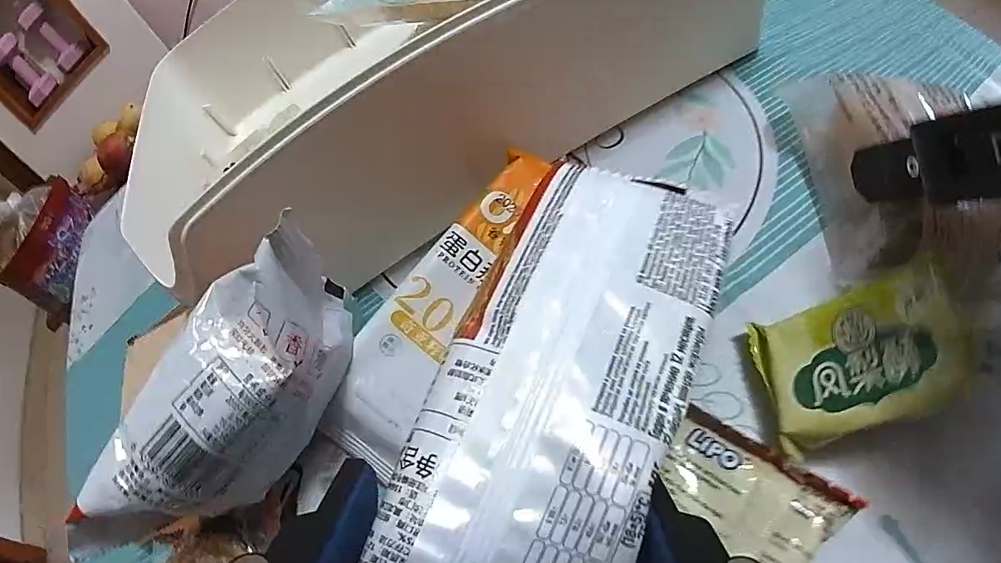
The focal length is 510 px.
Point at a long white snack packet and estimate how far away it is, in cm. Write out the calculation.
Location: (535, 443)
Edges: (420, 418), (648, 502)
Span in pixels = √((648 − 420)² + (502 − 418)²) = 243 px
Physical span ≈ 5.5 cm
Depth = focal length × physical span / span in pixels = 510 × 5.5 / 243 = 11.5 cm
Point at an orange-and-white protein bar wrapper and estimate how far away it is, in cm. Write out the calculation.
Location: (444, 285)
Edges: (348, 452), (497, 174)
Span in pixels = √((497 − 348)² + (452 − 174)²) = 315 px
Physical span ≈ 11.8 cm
Depth = focal length × physical span / span in pixels = 510 × 11.8 / 315 = 19.1 cm
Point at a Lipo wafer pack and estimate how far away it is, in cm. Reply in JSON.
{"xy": [751, 492], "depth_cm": 12.4}
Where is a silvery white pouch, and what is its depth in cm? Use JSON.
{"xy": [228, 393], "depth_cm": 11.7}
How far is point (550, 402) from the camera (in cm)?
11.4
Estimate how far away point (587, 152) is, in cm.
21.6
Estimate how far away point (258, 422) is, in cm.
12.1
